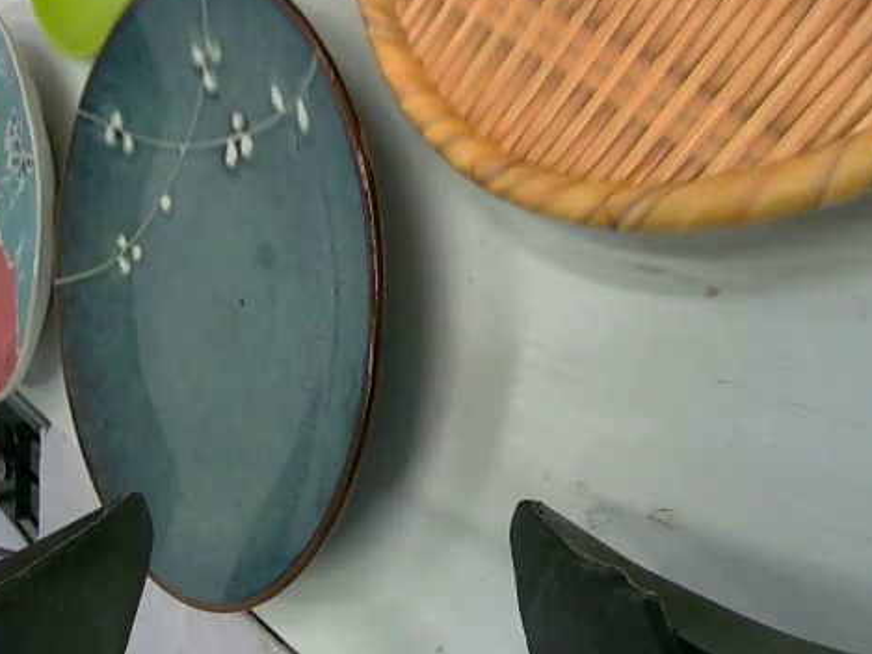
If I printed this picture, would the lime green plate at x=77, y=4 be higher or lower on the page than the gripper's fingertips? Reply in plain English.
The lime green plate at x=77, y=4 is higher in the picture.
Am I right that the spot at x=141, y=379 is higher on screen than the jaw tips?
Yes.
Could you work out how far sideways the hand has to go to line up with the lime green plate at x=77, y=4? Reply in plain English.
The lateral offset of the lime green plate at x=77, y=4 from the gripper fingertips is 12.0 centimetres left.
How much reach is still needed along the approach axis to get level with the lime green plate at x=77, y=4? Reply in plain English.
The forward offset of the lime green plate at x=77, y=4 from the gripper's fingertips along the approach axis is 26.1 centimetres.
